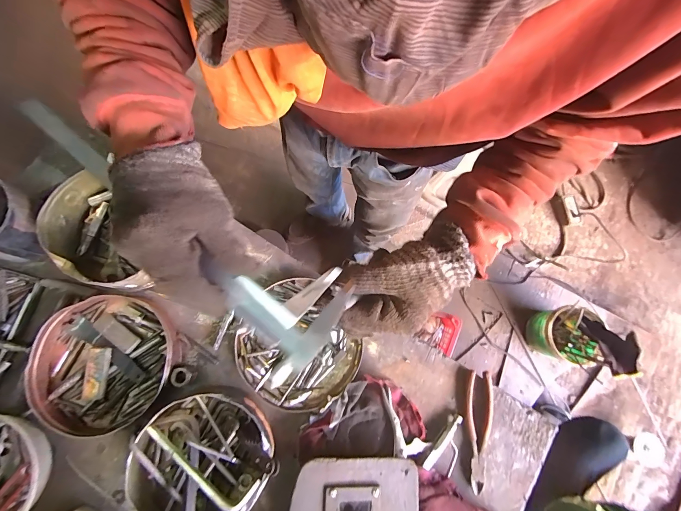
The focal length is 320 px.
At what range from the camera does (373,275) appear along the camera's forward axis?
30.4cm

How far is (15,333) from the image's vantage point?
488 mm

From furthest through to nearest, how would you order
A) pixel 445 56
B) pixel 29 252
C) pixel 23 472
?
pixel 29 252
pixel 23 472
pixel 445 56

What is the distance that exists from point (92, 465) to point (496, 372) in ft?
3.873

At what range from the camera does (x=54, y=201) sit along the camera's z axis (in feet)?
1.577

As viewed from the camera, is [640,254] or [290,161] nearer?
[290,161]

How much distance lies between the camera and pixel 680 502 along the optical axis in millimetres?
1030

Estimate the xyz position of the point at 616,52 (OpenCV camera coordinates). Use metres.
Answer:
(0.162, -0.119, 0.185)

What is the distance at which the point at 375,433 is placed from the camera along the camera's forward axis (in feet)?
1.599

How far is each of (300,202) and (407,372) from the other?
96.8 cm

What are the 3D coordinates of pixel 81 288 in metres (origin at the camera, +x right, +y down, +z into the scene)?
(-0.398, 0.051, 0.485)

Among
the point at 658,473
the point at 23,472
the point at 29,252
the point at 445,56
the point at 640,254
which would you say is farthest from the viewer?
the point at 640,254

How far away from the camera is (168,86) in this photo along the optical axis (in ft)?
0.871

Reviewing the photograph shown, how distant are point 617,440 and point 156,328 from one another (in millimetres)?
1011

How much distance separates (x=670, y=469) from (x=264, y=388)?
1.452 m

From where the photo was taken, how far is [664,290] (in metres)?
1.217

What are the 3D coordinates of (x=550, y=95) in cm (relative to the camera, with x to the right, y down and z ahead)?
(15.2, -11.6, 22.9)

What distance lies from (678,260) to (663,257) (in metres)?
0.064

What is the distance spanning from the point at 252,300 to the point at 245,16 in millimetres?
206

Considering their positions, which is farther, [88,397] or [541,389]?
[541,389]

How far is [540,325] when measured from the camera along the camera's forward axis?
1.103m

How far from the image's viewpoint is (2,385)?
475mm

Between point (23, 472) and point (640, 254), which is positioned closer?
point (23, 472)
